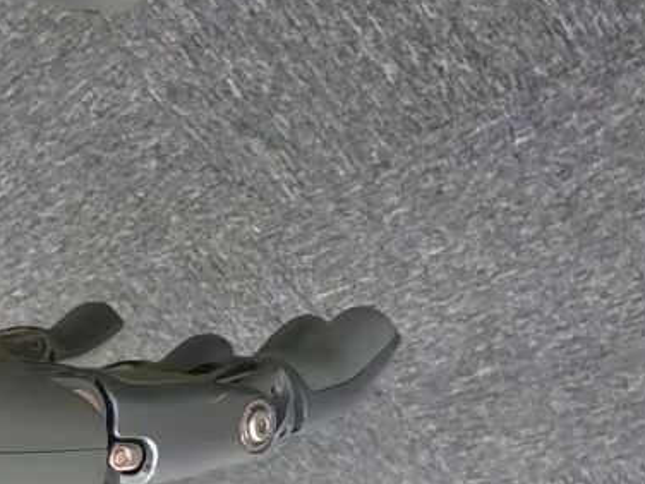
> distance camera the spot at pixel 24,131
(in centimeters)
Around 44.9 cm.
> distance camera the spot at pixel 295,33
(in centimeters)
Around 39.6 cm.
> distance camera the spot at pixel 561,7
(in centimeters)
Around 37.6 cm.
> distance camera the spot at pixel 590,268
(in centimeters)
Around 46.0 cm.
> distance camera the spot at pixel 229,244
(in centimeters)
Around 48.1 cm.
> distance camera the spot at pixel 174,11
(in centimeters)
Around 39.6 cm.
